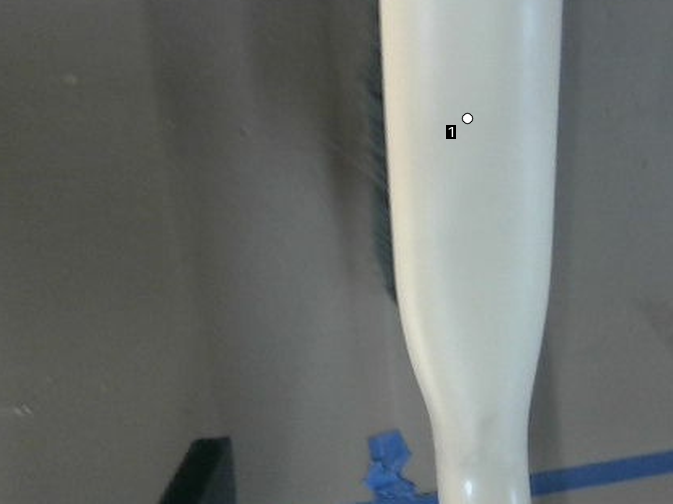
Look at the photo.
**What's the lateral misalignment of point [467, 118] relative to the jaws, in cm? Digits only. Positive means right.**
0.2

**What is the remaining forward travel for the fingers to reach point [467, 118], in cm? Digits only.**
0.7

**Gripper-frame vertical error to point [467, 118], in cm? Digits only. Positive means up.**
7.1

